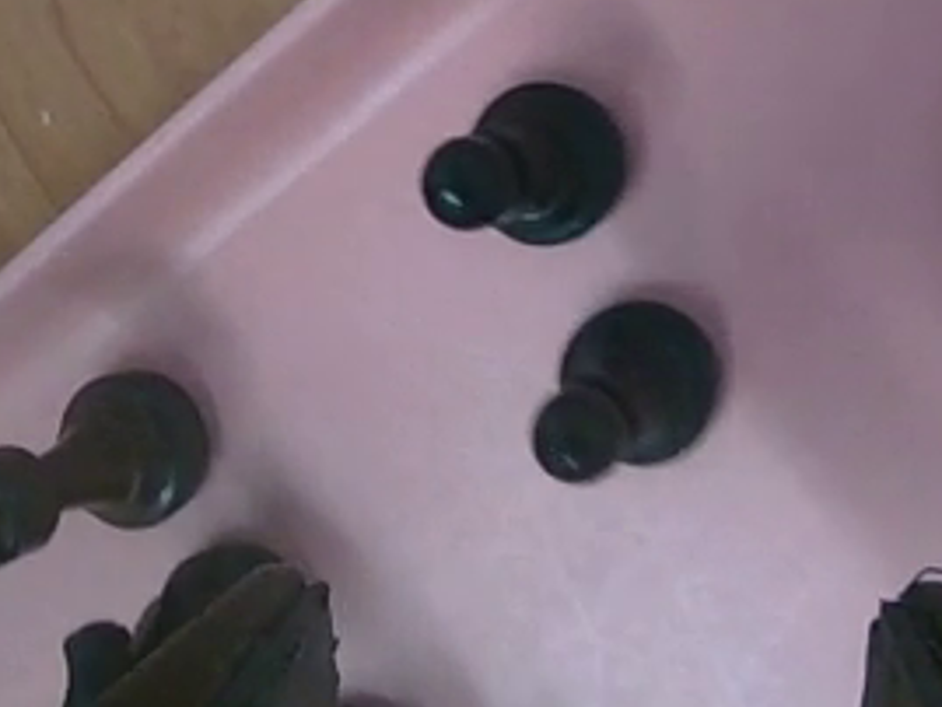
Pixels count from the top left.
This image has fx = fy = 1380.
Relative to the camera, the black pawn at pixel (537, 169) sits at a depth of 12.5 centimeters.
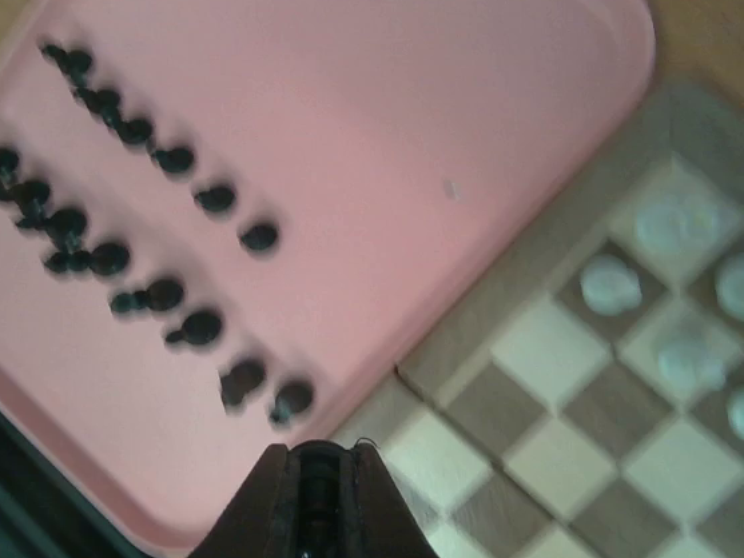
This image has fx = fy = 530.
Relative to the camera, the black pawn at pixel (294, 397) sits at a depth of 22.3 centimeters.
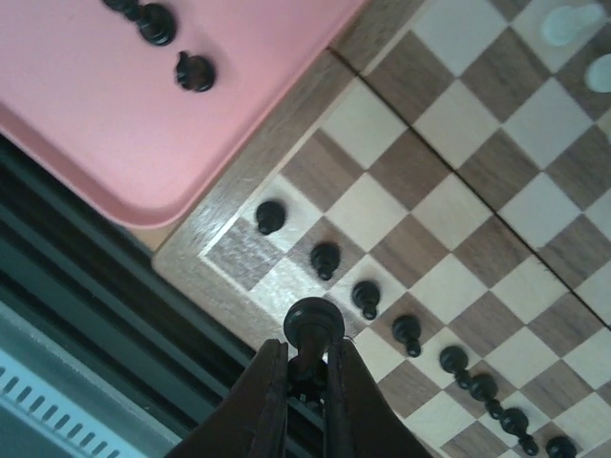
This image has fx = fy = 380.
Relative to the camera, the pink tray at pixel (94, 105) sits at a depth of 20.0 centimeters.
